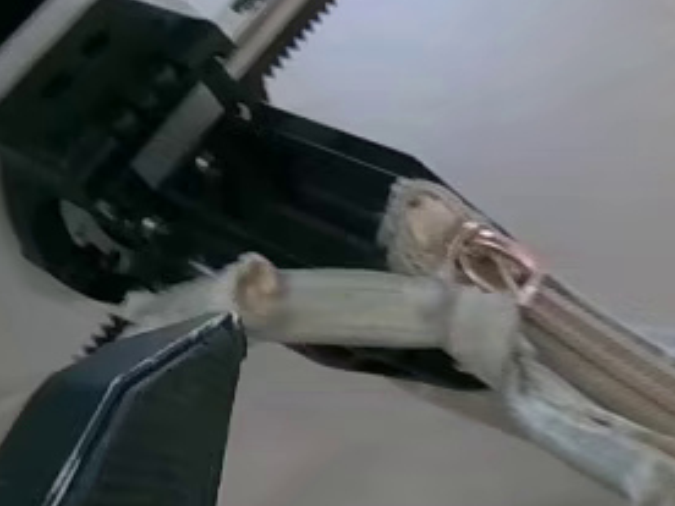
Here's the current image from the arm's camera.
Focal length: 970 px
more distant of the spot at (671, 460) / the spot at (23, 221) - the spot at (23, 221)
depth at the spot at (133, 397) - 8cm
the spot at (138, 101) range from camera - 16cm
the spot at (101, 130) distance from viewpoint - 16cm
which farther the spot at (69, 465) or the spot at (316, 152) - the spot at (316, 152)
